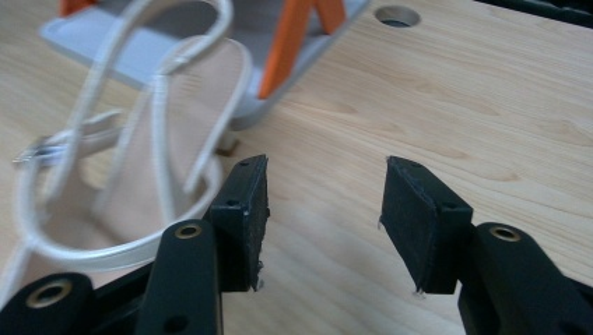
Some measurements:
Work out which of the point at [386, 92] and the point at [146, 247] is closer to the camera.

The point at [146, 247].

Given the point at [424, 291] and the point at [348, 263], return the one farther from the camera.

The point at [348, 263].

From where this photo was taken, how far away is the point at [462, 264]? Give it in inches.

2.8 inches.

